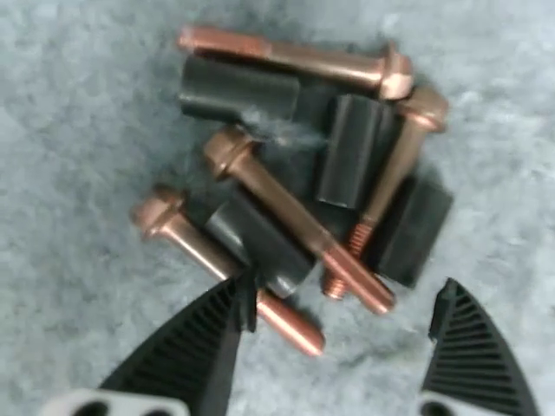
From this vantage point, how far off is point [234, 133] (centimetres)? A rough figure will do.
12

Report the point-to-point distance between point [484, 35] and point [393, 174]. (Unit: centimetres) A rough figure will do.
6

How far into the scene is point [437, 175], counting from the camera (centimetres)? A rough figure will do.
14

does point [393, 174] sit further than 30 centimetres away from the lens
Write 1 for yes and 0 for no.
0

Tell me the distance between the camera and point [525, 99]. (Unit: centimetres) A rough figure will do.
14

how far point [437, 175] from point [234, 133]
(Unit: centimetres) A rough figure will do.
7

